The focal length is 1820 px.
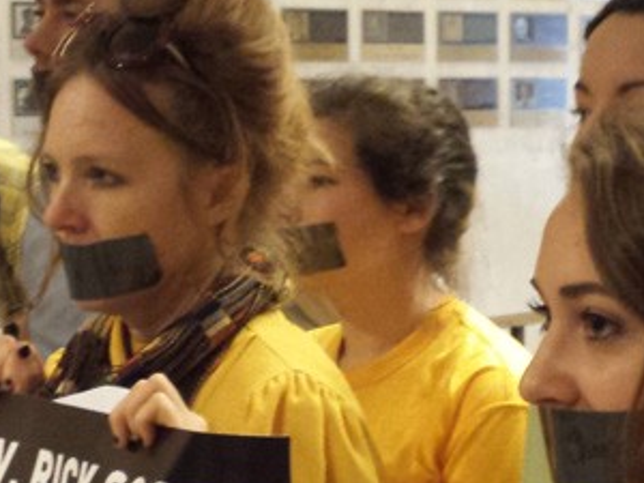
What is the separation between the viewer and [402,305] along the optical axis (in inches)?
99.4

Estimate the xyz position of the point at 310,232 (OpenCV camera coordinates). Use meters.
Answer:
(-0.02, -0.01, 2.58)

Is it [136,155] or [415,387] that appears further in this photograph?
[415,387]

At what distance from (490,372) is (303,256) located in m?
0.34

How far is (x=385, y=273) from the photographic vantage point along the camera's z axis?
2539mm

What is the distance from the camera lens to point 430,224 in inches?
104

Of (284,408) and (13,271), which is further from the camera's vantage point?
(13,271)

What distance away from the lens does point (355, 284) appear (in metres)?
2.54

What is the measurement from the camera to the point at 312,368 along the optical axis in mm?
1772

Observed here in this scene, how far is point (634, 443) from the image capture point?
131 cm

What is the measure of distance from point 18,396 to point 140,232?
0.21 m

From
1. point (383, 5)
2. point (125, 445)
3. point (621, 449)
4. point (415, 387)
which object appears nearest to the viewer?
point (621, 449)

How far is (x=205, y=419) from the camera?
1715 millimetres

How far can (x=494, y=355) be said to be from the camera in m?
2.43

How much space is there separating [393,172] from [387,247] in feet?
0.38

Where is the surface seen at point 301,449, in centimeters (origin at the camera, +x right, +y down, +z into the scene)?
(-2, 20, 171)

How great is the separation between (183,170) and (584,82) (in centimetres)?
46

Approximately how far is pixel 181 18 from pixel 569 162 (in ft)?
1.97

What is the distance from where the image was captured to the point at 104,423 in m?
1.71

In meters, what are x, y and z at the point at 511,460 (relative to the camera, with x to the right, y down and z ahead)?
(0.24, 0.28, 2.30)

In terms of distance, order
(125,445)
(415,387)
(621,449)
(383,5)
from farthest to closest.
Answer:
1. (383,5)
2. (415,387)
3. (125,445)
4. (621,449)

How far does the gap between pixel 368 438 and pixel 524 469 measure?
0.34 metres

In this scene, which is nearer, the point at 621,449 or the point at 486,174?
the point at 621,449
